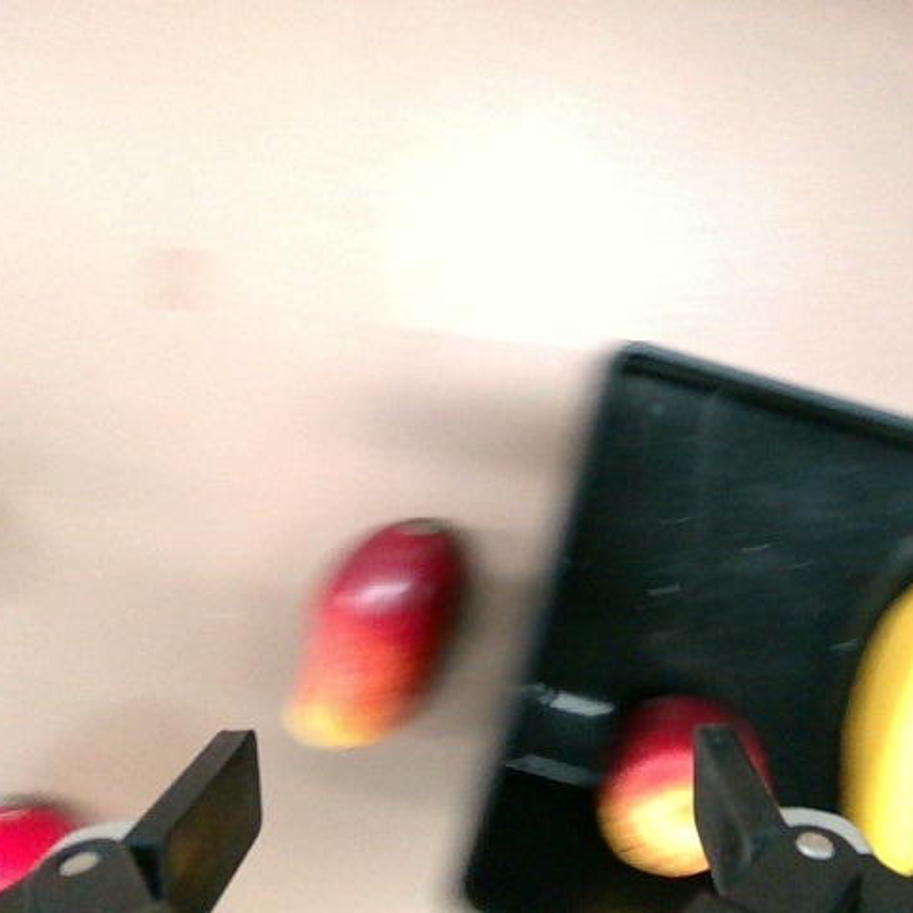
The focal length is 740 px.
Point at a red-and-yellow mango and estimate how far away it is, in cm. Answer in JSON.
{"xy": [381, 630], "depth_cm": 32.5}
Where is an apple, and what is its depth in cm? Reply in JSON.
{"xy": [668, 782], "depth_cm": 32.2}
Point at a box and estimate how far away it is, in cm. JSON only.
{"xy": [729, 514], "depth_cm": 35.8}
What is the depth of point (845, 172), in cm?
32.5
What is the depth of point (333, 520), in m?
0.38
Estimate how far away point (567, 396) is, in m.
0.35
